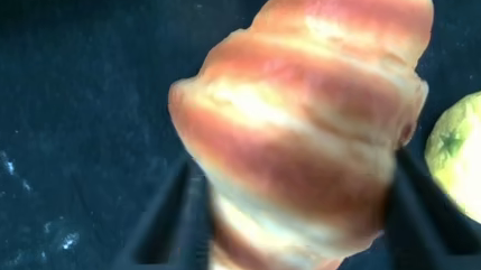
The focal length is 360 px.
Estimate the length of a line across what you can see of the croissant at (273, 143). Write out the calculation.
Actual span ≈ 6.2 cm
Endpoints: (183, 143), (406, 143)
Span in pixels = 406 − 183 = 223 px
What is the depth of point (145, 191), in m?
0.149
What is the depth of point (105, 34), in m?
0.133
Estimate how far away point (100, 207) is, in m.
0.146
